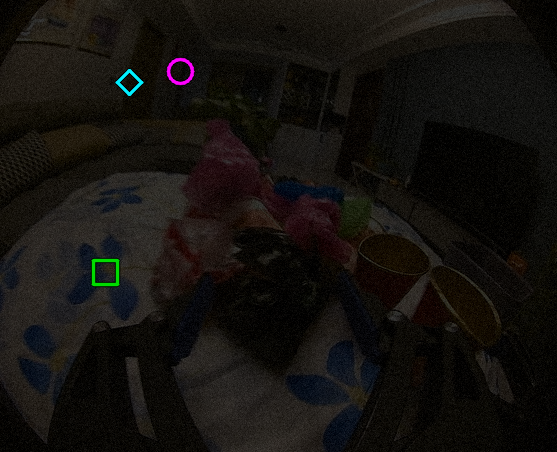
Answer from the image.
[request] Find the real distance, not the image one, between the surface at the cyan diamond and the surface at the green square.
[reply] About 119.1 inches.
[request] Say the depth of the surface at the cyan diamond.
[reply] About 70.5 inches.
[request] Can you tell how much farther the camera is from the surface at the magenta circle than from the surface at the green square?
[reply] Roughly 120.7 inches farther from the camera.
